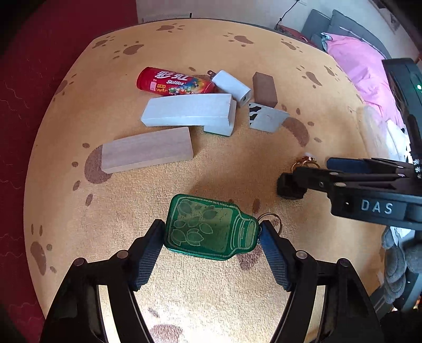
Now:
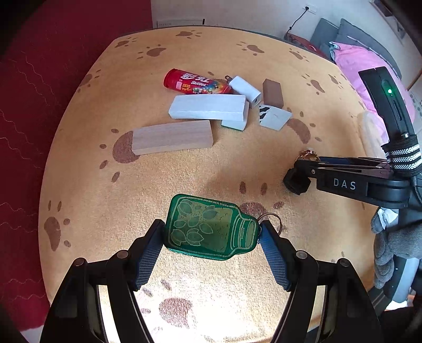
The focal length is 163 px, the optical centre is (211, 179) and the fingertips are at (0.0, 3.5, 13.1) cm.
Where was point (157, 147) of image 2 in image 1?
[128, 165]
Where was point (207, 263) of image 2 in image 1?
[194, 292]
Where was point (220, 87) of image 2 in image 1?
[201, 85]
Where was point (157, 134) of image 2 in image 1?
[127, 149]
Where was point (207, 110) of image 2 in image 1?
[185, 114]
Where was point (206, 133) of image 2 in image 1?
[185, 143]
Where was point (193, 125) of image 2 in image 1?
[170, 135]
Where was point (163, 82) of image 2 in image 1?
[136, 83]
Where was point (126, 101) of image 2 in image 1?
[98, 110]
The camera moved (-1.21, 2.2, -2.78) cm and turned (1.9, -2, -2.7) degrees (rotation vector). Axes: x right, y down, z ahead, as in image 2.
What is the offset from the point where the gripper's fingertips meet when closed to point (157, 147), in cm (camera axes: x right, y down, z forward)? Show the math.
Match in image 1: (128, 165)
Lens distortion: too large to triangulate
Depth ~ 16.6 cm
Right of the camera ~ -5.8 cm
Down from the camera ~ -3.4 cm
From the fingertips = (right, down, depth) - fingertips = (-5.8, -3.4, 16.6) - (0.0, 3.5, 13.1) = (-5.8, -6.9, 3.5) cm
Between the fingers? no
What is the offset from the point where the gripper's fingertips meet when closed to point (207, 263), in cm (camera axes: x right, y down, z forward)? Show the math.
Match in image 1: (194, 292)
Lens distortion: too large to triangulate
Depth ~ 14.7 cm
Right of the camera ~ -0.4 cm
Down from the camera ~ 8.5 cm
From the fingertips = (right, down, depth) - fingertips = (-0.4, 8.5, 14.7) - (0.0, 3.5, 13.1) = (-0.4, 5.0, 1.6) cm
Between the fingers? no
